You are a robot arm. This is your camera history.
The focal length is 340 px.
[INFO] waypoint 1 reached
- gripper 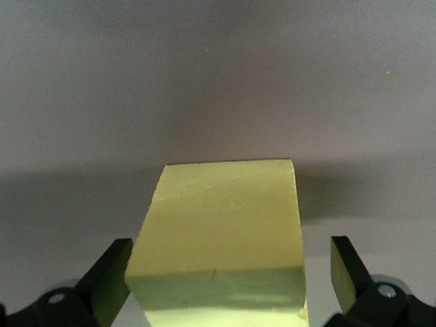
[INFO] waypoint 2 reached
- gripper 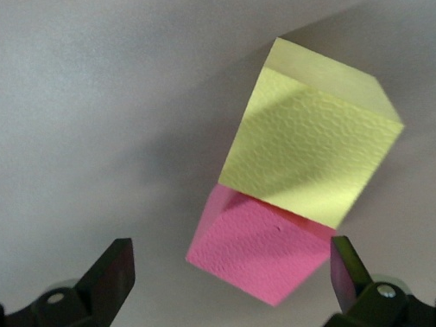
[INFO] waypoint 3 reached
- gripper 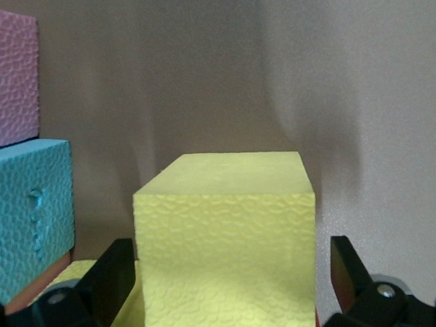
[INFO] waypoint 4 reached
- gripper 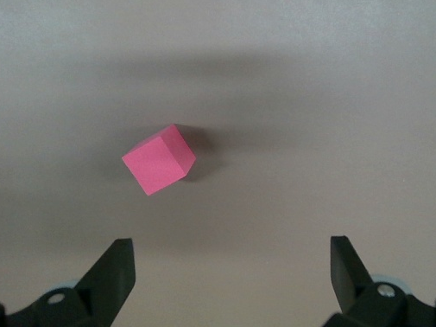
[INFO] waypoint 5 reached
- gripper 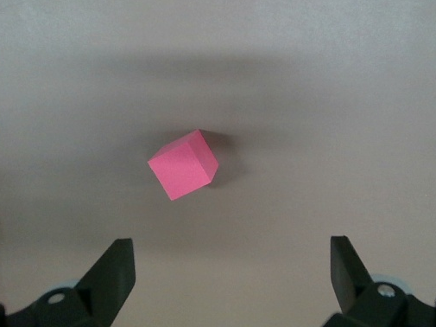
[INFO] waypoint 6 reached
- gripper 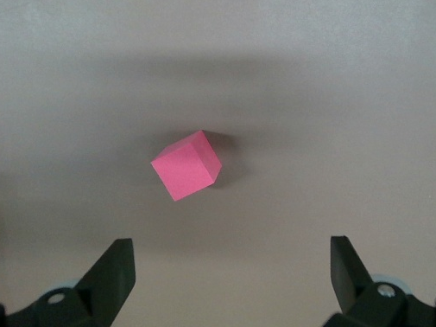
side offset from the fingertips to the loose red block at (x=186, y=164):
left: 7.1 centimetres
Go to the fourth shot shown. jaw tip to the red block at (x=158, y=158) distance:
27.2 centimetres
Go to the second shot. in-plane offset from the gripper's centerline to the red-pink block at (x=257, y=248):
right: 1.2 centimetres / down: 0.8 centimetres
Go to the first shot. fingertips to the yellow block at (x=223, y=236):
4.7 centimetres
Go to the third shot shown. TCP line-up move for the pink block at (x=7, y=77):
left: 10.1 centimetres / up: 8.0 centimetres
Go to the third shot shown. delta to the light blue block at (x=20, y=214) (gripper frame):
left: 8.9 centimetres / up: 2.3 centimetres / back: 2.1 centimetres
